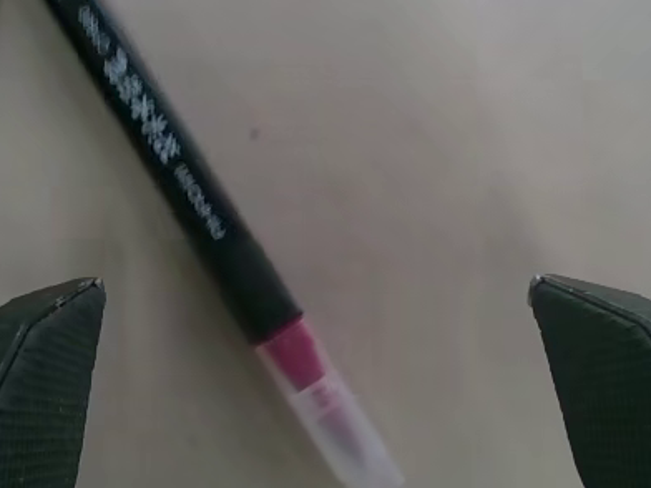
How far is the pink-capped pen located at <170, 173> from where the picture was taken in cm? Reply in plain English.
It's 10.8 centimeters away.
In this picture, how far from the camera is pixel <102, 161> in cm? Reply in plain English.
It's 11.1 centimeters away.
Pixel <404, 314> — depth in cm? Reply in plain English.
Close to 11.6 centimeters.
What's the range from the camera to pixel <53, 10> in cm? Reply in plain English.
It's roughly 10.8 centimeters from the lens.
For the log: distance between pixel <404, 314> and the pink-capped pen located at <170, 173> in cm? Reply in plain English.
4.7 centimeters
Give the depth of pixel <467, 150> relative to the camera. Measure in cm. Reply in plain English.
About 12.3 centimeters.
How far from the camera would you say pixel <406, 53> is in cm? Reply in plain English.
Looks like 12.3 centimeters.
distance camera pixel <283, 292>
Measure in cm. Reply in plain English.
11.1 centimeters from the camera.
